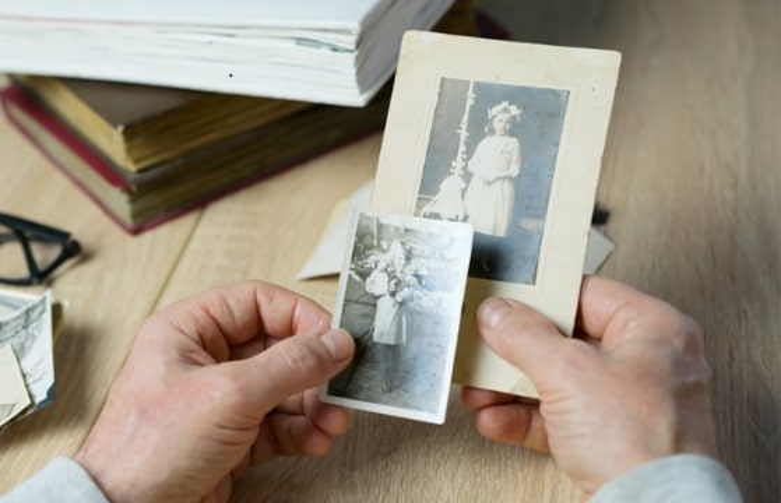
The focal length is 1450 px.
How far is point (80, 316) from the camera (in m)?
0.751
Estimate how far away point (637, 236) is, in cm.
77.9
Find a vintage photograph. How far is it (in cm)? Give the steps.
Location: (502, 171)
Edges: (488, 39), (521, 394)
Size in pixels = sqrt((521 - 488)**2 + (394 - 39)**2) = 357 px
Real size ~ 16.6 cm
Depth = focal length * real size / size in pixels = 1450 * 16.6 / 357 = 67.4 cm
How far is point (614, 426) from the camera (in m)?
0.599
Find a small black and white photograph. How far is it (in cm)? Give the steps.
Location: (400, 315)
Edges: (389, 412), (411, 217)
Size in pixels = sqrt((411 - 389)**2 + (412 - 217)**2) = 196 px
Real size ~ 8.9 cm
Depth = focal length * real size / size in pixels = 1450 * 8.9 / 196 = 65.8 cm
